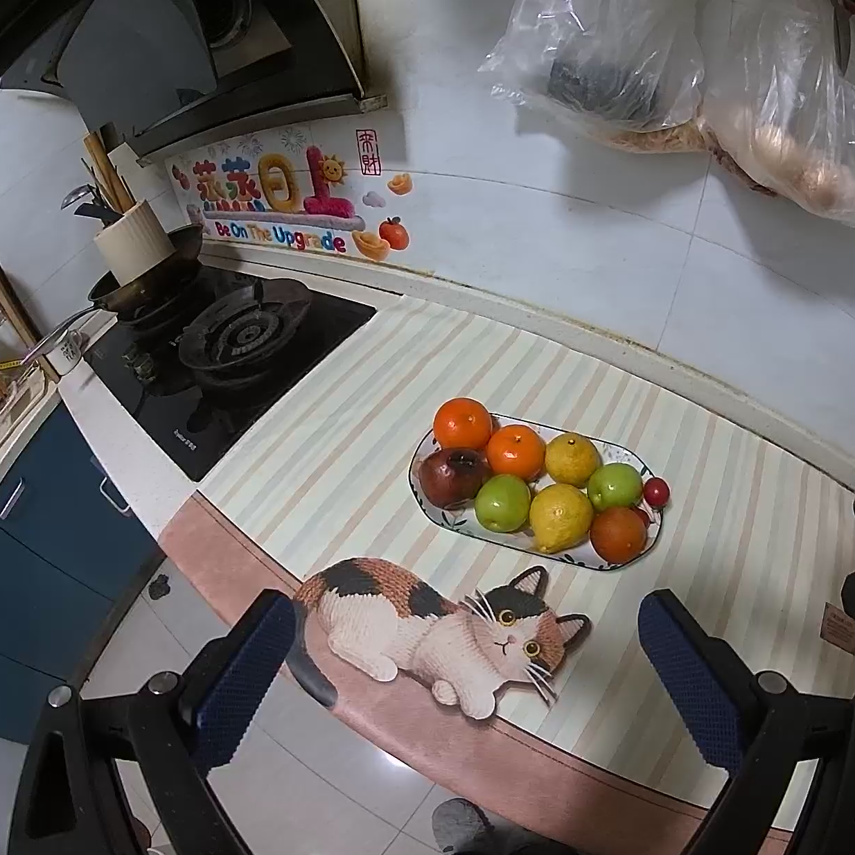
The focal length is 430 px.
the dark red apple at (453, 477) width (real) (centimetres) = 7.1
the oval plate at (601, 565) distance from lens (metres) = 0.391
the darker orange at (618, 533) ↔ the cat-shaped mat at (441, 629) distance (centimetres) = 18.9
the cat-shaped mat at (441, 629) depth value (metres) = 0.387
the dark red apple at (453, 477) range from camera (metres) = 0.408
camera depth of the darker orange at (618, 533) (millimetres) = 367
